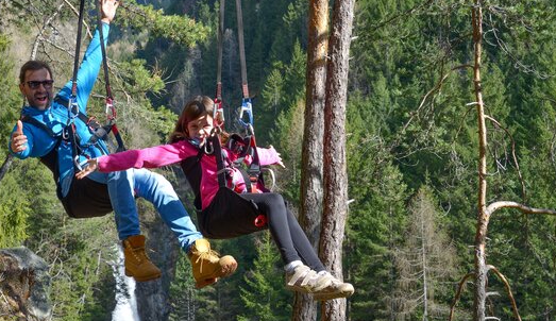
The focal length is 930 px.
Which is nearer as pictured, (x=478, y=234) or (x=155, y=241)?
(x=478, y=234)

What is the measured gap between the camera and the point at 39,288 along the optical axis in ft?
36.1

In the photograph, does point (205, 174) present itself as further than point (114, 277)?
No

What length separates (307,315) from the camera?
8.95 meters

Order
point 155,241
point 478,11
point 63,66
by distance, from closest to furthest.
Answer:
1. point 478,11
2. point 63,66
3. point 155,241

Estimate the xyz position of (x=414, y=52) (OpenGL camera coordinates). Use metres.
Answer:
(1.77, 1.41, -12.14)

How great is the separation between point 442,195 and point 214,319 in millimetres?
14106

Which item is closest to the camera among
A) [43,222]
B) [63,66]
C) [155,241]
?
[63,66]

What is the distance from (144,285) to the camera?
7069 centimetres

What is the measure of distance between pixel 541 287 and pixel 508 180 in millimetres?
27712

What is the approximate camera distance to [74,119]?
5.51m

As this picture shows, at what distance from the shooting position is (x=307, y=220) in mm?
9185

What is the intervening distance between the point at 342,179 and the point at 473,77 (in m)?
4.66

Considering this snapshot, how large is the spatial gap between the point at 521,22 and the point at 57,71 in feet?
25.0

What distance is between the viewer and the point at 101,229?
29.1 meters

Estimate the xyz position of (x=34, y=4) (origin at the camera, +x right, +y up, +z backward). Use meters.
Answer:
(-3.90, 2.49, -14.67)

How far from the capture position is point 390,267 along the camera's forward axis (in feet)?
133

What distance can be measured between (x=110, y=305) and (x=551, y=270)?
28.0 m

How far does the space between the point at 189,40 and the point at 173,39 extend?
28 centimetres

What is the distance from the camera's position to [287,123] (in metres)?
62.4

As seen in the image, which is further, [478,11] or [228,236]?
[478,11]

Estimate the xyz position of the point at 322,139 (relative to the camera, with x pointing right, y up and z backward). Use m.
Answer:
(0.44, 0.20, -9.16)

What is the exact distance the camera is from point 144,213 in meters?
47.5
